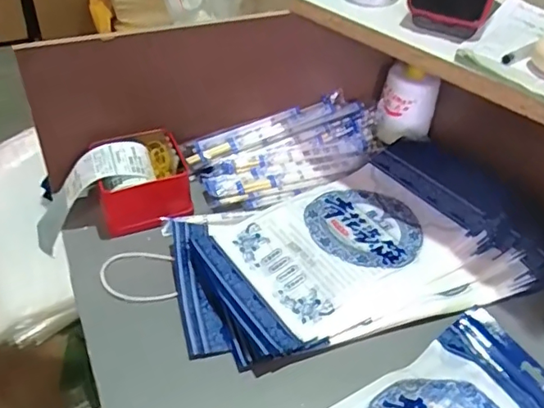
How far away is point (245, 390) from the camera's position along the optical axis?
46.9 centimetres

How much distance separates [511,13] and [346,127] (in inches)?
8.91

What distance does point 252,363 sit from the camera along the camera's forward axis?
467 mm

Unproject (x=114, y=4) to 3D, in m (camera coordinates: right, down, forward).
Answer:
(-0.431, -0.545, 1.468)

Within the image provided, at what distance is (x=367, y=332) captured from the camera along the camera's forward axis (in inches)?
19.72

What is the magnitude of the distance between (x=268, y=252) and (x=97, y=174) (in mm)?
201

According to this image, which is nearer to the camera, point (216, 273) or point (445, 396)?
point (445, 396)

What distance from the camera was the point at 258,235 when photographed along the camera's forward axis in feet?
1.862

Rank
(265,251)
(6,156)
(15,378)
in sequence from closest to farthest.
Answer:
(265,251), (15,378), (6,156)

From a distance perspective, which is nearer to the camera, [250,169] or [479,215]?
[479,215]

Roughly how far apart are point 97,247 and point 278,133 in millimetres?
264

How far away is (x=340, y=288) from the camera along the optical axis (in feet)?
1.719

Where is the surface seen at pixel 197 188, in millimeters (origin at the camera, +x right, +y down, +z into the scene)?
(-91, -20, 660)

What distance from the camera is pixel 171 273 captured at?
54.4cm

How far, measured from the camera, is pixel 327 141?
2.272ft

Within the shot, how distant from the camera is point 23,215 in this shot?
0.878 meters

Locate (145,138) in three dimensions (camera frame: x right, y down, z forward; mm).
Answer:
(-151, -78, 640)

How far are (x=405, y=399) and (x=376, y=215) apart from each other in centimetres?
22.9

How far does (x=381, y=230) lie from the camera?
0.593 meters

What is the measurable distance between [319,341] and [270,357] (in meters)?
0.050

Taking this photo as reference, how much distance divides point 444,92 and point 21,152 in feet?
2.513

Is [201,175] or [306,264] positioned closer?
[306,264]

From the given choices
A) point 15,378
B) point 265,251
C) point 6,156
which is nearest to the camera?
point 265,251
